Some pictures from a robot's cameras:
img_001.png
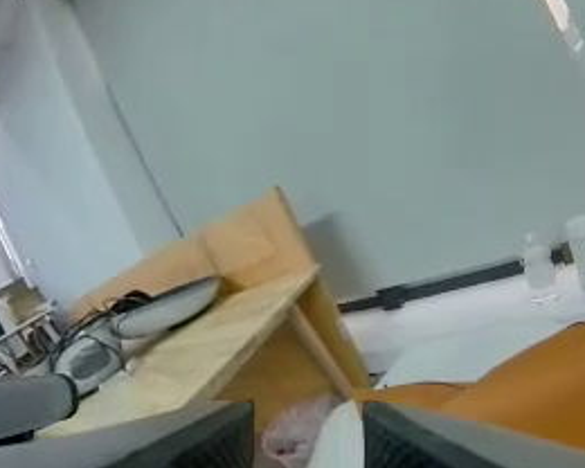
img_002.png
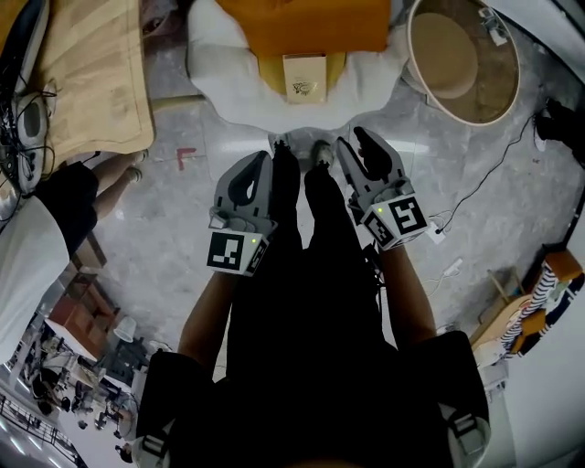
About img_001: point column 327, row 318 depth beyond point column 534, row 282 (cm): 23.4
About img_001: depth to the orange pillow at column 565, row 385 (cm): 37.5
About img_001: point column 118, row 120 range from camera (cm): 162.4
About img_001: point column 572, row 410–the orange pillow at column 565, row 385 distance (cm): 3.6
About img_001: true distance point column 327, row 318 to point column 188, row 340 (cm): 43.2
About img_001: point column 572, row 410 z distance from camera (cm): 35.6
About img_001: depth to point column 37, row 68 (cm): 153.6
